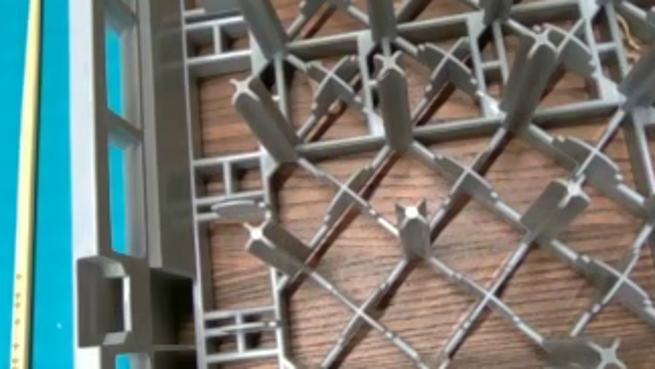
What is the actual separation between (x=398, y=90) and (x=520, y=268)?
10.7cm

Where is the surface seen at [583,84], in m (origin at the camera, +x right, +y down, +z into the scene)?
(0.120, -0.047, 0.308)

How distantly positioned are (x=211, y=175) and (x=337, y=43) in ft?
0.289

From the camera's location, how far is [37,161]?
341 mm

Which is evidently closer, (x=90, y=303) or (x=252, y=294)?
(x=90, y=303)

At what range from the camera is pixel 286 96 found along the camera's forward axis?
32.2 cm

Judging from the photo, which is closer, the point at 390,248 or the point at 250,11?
the point at 250,11

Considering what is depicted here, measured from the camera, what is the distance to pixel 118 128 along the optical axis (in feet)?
0.830

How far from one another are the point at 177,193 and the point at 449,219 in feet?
0.405

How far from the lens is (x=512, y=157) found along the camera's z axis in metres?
0.305

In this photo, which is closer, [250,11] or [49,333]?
[250,11]

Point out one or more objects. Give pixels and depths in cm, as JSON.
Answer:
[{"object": "grey dish rack", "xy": [505, 130], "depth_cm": 29.9}]

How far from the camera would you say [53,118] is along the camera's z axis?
346 mm

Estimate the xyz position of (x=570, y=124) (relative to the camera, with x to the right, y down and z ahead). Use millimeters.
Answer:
(113, -28, 303)

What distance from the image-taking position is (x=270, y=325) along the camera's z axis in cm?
28.4

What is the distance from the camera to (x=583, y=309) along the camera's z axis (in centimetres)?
28.3

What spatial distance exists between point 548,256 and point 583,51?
9.1 cm

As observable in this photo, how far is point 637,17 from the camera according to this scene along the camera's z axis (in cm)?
29.9
